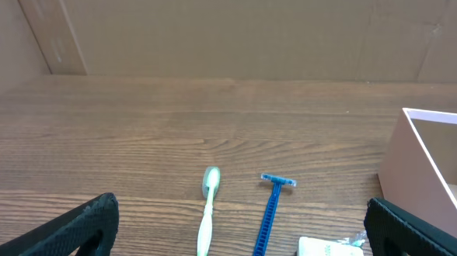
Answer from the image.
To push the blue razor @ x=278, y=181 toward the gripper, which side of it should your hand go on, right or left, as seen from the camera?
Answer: right
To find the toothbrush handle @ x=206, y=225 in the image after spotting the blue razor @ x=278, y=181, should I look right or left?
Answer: left
